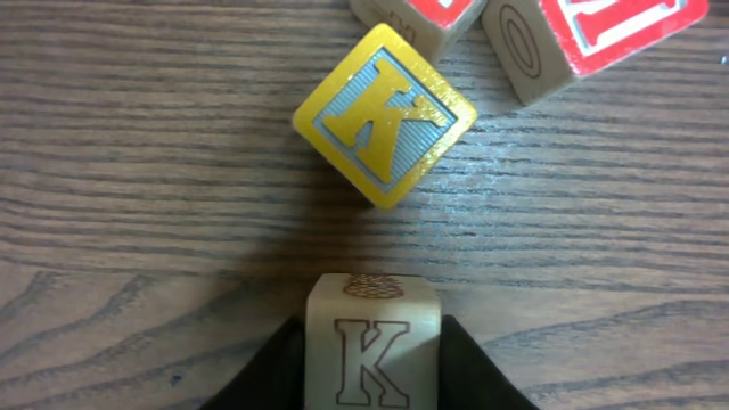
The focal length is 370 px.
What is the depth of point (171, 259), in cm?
11.3
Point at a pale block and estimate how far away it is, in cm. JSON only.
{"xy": [373, 312], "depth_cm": 8.2}
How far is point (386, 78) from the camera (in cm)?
7.8
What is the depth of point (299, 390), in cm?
8.4
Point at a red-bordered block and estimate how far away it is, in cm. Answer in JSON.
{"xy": [606, 29], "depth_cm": 7.6}
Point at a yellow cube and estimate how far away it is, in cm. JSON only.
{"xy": [383, 117], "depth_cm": 7.9}
